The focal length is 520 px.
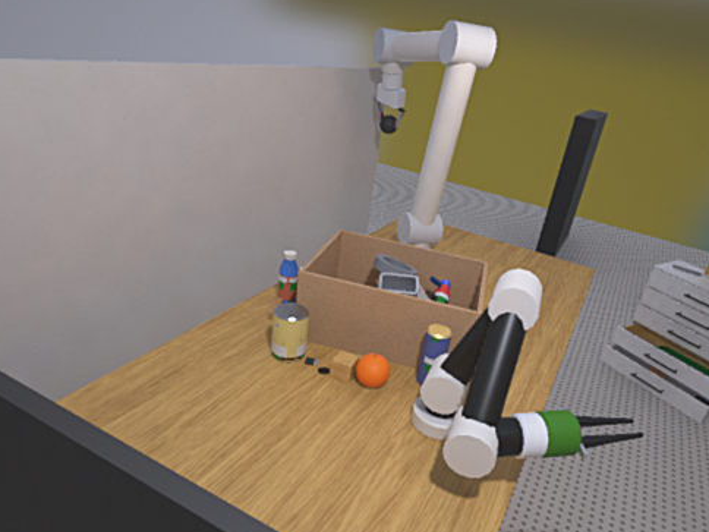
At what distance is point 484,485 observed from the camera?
0.859 meters

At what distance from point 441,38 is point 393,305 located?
75.7 cm

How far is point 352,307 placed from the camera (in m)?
1.140

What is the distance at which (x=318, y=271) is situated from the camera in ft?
4.140

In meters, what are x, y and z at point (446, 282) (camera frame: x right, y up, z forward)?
(0.230, -0.041, 1.299)

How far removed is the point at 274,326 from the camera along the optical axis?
110.1cm

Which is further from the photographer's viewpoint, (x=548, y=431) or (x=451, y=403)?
(x=451, y=403)

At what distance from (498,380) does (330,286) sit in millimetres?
462

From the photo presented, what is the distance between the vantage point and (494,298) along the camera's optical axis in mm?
819

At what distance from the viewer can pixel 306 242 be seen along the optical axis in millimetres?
1883

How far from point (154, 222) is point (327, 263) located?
0.411m

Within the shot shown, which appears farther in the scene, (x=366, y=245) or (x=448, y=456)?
(x=366, y=245)

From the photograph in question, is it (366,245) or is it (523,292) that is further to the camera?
(366,245)

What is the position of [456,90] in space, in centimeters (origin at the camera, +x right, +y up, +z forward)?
(27.3, 46.8, 141.1)

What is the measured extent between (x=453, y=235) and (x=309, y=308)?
0.973m

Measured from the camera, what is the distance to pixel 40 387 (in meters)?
1.123

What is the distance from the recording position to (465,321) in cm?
107.9
